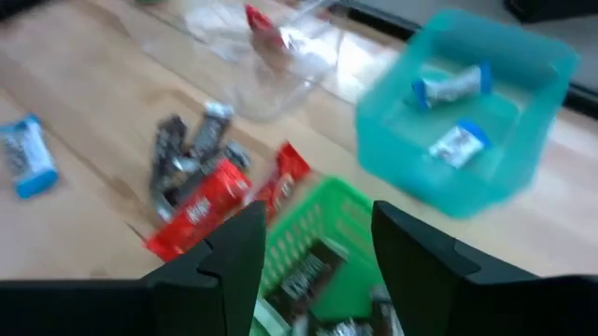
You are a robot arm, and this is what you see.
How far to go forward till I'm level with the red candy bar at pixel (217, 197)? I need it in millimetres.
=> 124 mm
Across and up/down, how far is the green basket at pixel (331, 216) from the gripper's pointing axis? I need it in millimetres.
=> 14 mm right, 59 mm down
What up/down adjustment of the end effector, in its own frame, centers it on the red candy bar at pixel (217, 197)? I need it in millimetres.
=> 54 mm down
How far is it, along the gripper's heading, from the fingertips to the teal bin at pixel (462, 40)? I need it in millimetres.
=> 241 mm
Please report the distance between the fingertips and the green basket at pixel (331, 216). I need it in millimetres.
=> 120 mm
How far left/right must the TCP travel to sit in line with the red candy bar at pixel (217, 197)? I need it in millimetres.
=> 76 mm left
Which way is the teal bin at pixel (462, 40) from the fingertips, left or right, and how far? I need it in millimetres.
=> 157 mm right
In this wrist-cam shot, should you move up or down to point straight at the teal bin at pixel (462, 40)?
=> up
